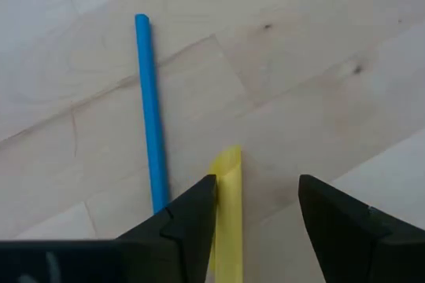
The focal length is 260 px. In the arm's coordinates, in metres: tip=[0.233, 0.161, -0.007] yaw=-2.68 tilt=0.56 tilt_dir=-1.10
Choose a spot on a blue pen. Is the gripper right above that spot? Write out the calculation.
Blue pen: at (150, 110)
Spot straight below the gripper: (259, 188)
Error right in the image ≈ -0.050 m
Error up in the image ≈ 0.035 m
Image right, in the arm's axes = (cos(yaw), sin(yaw)) = (cos(-2.68), sin(-2.68)) = (-0.895, -0.445)
Image up, in the arm's axes = (-sin(yaw), cos(yaw)) = (0.445, -0.895)
Move = error right × image right + error up × image up = -0.050 × (-0.895, -0.445) + 0.035 × (0.445, -0.895) = (0.060, -0.009) m
New position = tip + move = (0.233, 0.161) + (0.060, -0.009) = (0.293, 0.152) m
Distance to move = √(0.060² + (-0.009)²) = 0.061 m
Lined up (within 0.02 m)? 0.061 ≥ 0.02, so no
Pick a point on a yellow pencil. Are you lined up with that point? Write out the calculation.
Yellow pencil: at (227, 213)
Spot straight below the gripper: (259, 188)
Error right in the image ≈ -0.013 m
Error up in the image ≈ -0.011 m
Image right, in the arm's axes = (cos(yaw), sin(yaw)) = (cos(-2.68), sin(-2.68)) = (-0.895, -0.445)
Image up, in the arm's axes = (-sin(yaw), cos(yaw)) = (0.445, -0.895)
Move = error right × image right + error up × image up = -0.013 × (-0.895, -0.445) + (-0.011) × (0.445, -0.895) = (0.007, 0.016) m
New position = tip + move = (0.233, 0.161) + (0.007, 0.016) = (0.240, 0.177) m
Distance to move = √(0.007² + 0.016²) = 0.017 m
Lined up (within 0.02 m)? 0.017 < 0.02, so yes
